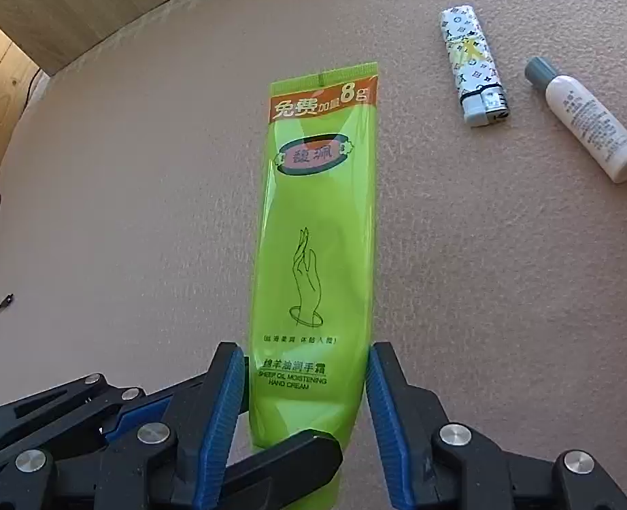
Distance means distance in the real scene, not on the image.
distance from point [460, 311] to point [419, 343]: 0.9 in
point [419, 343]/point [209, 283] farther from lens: Point [209, 283]
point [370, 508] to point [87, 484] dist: 5.3 in
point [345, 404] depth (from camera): 4.4 in
